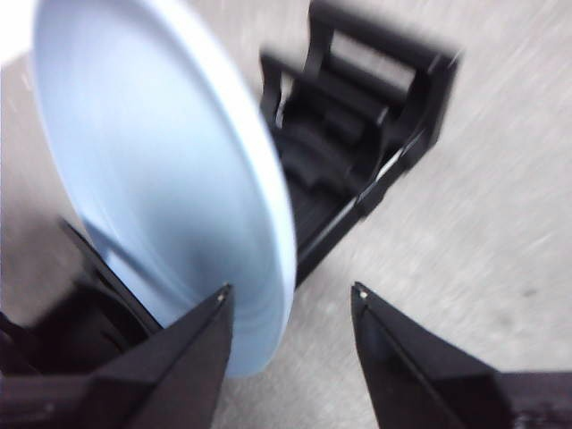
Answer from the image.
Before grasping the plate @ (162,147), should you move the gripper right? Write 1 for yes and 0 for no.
0
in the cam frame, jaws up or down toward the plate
up
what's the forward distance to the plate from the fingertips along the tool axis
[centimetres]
9.2 centimetres
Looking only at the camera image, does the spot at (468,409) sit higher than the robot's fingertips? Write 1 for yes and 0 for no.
0
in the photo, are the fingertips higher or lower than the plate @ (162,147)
lower
